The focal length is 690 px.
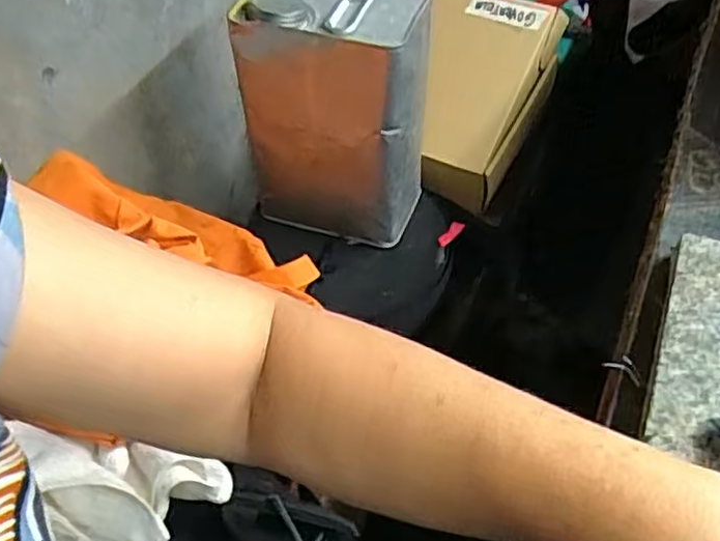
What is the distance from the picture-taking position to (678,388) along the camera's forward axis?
343 mm

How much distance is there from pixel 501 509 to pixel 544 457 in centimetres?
2.8

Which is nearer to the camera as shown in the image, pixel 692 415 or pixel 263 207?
pixel 692 415

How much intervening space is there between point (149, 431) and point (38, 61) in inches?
15.59

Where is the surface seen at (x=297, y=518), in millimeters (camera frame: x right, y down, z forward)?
(-44, 174, 476)

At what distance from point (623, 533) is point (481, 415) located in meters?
0.064

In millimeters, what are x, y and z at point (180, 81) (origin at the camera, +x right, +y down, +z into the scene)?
(-189, -199, 731)

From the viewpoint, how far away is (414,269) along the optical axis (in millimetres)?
715

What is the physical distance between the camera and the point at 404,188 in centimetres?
66.6

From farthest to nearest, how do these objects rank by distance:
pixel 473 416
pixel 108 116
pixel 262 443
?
1. pixel 108 116
2. pixel 262 443
3. pixel 473 416

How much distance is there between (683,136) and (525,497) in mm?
366

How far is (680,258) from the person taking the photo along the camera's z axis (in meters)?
0.400

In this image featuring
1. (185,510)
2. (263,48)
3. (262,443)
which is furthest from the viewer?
(263,48)

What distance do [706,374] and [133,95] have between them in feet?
1.813

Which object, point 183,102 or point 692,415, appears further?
point 183,102

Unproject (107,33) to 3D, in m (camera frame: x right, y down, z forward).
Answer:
(-0.225, -0.210, 0.616)

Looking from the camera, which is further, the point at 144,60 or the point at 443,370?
the point at 144,60

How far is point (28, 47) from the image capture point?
1.800 feet

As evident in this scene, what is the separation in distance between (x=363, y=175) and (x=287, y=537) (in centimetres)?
32.8

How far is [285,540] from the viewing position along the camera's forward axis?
1.549 feet

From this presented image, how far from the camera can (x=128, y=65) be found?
653 millimetres

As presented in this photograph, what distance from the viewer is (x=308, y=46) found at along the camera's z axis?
57.0 cm

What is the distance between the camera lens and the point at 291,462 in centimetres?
31.0
